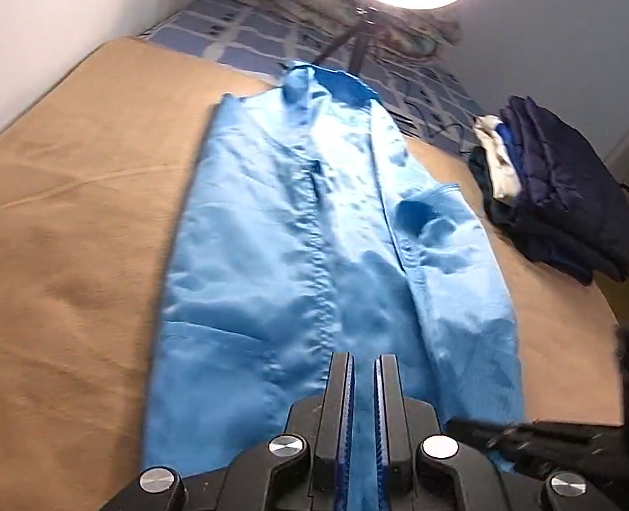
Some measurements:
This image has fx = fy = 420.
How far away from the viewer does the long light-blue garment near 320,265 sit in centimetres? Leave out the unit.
37.9
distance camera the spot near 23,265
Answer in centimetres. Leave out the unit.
26.4
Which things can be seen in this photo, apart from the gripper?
A shiny blue garment, a pile of folded clothes, a lit lamp, patterned fabric and a tan covering.
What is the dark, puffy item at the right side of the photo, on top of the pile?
It looks like a folded dark padded jacket.
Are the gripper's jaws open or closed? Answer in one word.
Open
